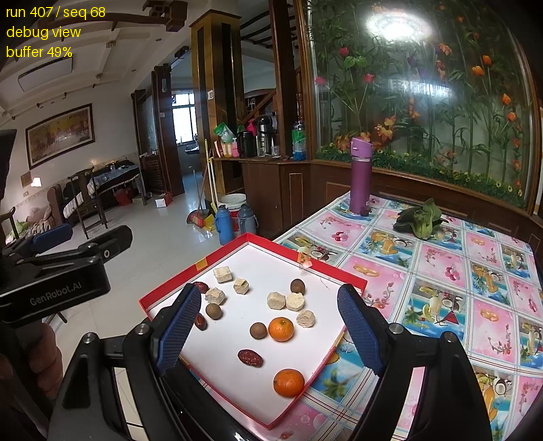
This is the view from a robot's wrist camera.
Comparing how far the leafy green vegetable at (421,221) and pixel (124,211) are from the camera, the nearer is the leafy green vegetable at (421,221).
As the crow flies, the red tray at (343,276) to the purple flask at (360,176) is 0.3 metres.
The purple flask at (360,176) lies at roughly 0.5 metres from the camera.
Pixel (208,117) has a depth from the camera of 1.9 metres.
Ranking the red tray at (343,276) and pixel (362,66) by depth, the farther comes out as pixel (362,66).
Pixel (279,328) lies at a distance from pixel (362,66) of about 1.5 metres.
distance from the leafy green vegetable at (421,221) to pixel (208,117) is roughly 2.1 metres
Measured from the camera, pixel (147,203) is 3.2 metres away.
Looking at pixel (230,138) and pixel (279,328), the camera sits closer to pixel (279,328).
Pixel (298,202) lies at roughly 1.7 metres from the camera.
